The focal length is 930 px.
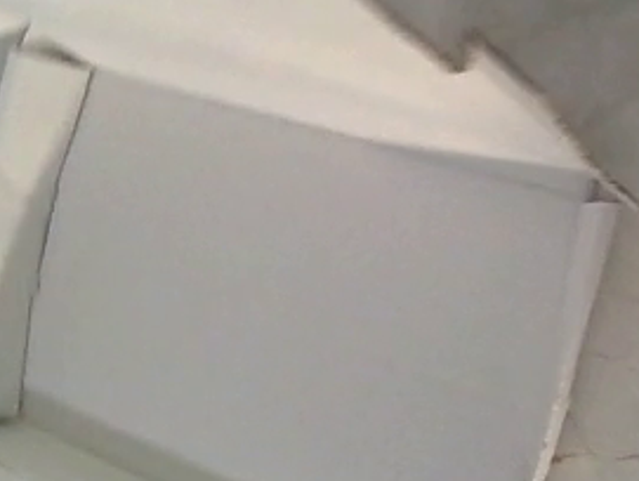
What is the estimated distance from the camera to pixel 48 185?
34.4 centimetres

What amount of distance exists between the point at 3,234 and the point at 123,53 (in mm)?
101

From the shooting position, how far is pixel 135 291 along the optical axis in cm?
32.3

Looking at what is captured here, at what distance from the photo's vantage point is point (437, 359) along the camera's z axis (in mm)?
266

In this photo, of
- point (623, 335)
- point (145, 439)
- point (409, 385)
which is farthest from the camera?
point (145, 439)

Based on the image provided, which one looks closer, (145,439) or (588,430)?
(588,430)

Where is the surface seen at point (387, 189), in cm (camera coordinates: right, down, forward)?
(2.1, -1.5, 27.3)

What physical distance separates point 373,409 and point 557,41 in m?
0.119

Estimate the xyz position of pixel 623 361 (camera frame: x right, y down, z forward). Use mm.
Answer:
(80, 32, 238)

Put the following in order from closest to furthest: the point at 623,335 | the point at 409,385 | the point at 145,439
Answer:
the point at 623,335, the point at 409,385, the point at 145,439

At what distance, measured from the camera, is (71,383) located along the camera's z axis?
0.338 m

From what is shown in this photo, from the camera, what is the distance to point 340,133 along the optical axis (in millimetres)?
280

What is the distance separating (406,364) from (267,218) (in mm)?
65

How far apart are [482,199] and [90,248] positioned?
14.5 centimetres

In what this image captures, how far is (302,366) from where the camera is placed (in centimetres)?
28.9

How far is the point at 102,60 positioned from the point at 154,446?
12.9cm

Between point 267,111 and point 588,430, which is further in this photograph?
point 267,111

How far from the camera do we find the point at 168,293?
0.316 m

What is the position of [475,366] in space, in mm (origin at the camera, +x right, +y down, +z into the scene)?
(44, 36, 260)

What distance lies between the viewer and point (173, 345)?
0.315 m

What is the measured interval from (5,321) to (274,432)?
0.118 meters

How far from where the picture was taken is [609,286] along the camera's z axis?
24.0cm
